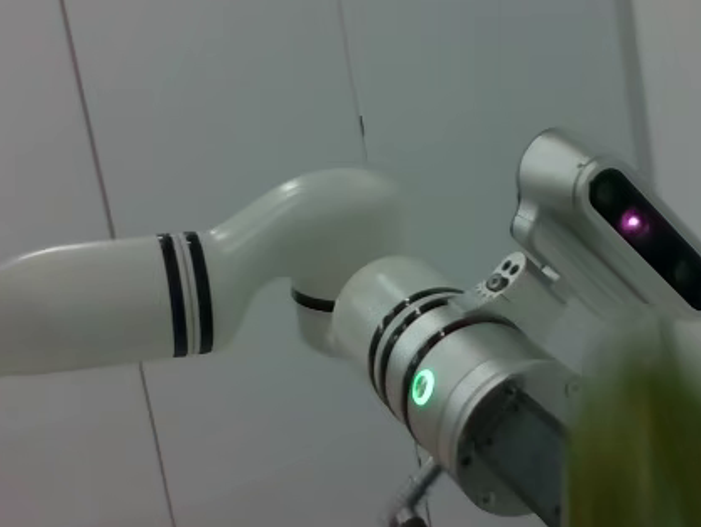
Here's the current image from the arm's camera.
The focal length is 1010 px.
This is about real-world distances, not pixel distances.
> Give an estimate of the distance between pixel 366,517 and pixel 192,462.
27 cm
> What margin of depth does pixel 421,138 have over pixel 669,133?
24 cm
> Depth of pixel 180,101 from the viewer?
141 cm
